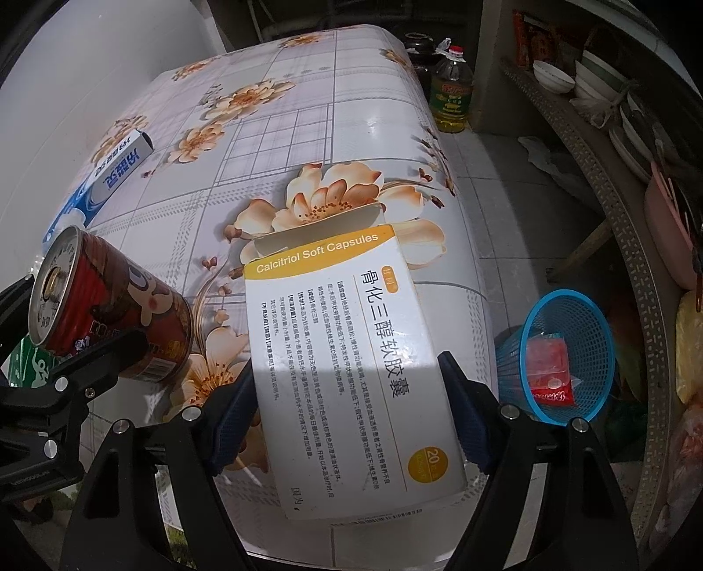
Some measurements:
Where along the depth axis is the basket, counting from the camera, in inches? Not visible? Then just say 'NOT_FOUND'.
17.7 inches
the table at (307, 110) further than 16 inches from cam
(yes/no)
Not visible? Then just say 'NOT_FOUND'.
No
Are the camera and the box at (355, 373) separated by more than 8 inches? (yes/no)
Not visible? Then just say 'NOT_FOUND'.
No
